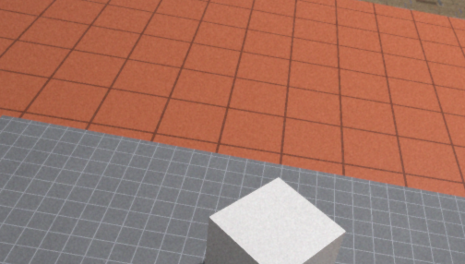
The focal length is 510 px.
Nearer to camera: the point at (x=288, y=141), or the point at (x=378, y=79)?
the point at (x=288, y=141)

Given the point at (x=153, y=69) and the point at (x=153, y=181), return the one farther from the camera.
the point at (x=153, y=69)

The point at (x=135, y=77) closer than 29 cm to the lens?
no

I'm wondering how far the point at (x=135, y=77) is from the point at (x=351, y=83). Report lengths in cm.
approximately 20.1 cm

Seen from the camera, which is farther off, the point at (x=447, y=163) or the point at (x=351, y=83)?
the point at (x=351, y=83)

